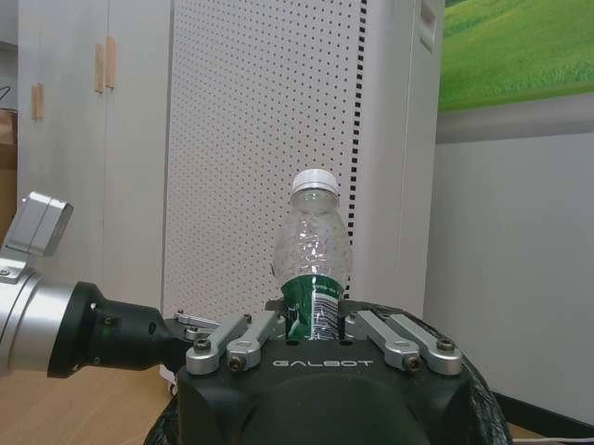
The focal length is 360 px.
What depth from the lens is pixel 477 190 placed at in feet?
3.023

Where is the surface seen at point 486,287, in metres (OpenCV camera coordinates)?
(0.491, 0.161, 0.910)

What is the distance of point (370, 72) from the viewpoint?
54.1cm

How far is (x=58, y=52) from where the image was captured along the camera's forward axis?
144.0cm

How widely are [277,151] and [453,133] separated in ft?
1.841

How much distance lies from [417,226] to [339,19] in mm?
387

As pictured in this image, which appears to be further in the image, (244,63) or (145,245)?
(145,245)

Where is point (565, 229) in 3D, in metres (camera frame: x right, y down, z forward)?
(0.608, 0.012, 0.800)

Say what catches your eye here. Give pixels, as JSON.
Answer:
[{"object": "bottle", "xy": [312, 248]}]

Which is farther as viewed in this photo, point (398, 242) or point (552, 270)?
point (552, 270)

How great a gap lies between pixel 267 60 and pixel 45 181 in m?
1.382

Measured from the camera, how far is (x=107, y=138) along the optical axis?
47.39 inches

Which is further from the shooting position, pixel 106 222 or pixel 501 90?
pixel 106 222

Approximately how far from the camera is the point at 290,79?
0.623 meters

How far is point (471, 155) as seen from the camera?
0.930 m

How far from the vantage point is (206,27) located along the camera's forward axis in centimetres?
77.2

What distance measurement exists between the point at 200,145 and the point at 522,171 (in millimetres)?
748

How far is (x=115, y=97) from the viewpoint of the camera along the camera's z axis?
115.8cm
